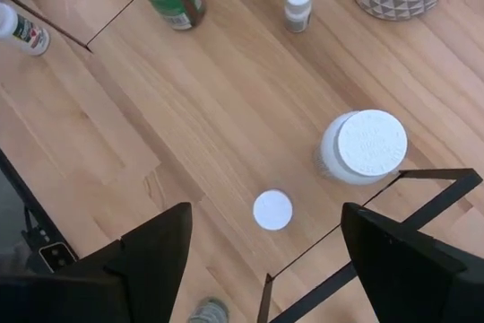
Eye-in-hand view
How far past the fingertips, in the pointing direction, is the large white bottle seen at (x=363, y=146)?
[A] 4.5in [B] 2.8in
[A]
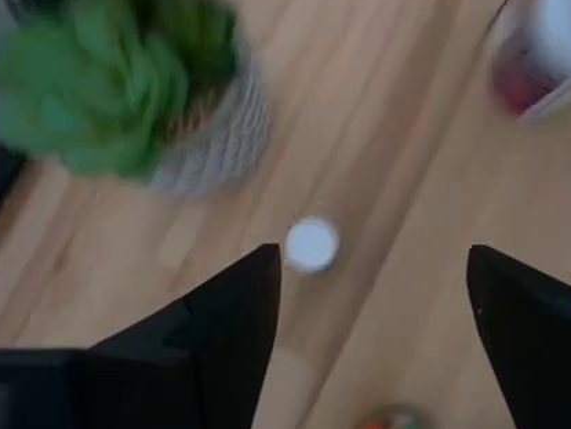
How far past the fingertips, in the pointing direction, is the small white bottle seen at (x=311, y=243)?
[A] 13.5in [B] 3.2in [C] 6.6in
[C]
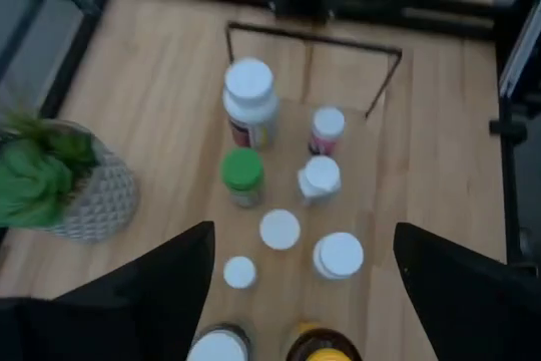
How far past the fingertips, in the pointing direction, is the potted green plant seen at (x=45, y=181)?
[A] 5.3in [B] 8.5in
[B]
